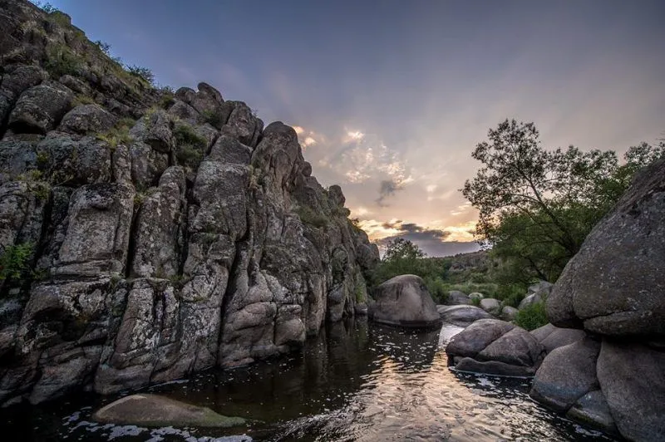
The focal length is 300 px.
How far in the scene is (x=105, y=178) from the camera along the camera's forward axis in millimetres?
15695

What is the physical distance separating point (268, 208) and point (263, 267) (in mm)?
5505

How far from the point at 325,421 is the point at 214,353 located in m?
8.39

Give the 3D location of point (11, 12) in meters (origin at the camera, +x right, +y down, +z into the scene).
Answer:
(-23.05, -15.00, 21.33)

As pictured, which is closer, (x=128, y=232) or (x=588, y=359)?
(x=588, y=359)

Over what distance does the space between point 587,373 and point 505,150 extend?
1904 centimetres

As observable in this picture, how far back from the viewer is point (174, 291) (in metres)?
15.3

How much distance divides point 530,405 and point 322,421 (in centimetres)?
857

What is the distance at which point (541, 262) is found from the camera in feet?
117

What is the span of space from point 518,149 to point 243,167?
22928mm

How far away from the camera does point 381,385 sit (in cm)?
1485

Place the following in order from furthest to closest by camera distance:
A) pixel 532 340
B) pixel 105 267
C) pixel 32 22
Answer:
pixel 32 22 > pixel 532 340 > pixel 105 267

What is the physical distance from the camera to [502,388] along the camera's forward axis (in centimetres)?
1420

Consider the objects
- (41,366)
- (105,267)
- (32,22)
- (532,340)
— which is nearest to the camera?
(41,366)

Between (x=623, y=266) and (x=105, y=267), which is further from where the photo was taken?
(x=105, y=267)

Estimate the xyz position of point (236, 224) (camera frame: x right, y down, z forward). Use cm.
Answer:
(-651, 25, 2014)

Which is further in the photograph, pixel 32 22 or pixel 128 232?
pixel 32 22

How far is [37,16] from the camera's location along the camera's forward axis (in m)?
23.5

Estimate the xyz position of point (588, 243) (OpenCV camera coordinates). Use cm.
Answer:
(1095, 98, 1269)

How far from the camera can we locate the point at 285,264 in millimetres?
23031

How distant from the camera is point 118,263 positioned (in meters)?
14.1

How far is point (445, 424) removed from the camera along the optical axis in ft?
35.3

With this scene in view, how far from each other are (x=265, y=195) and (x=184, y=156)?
677cm
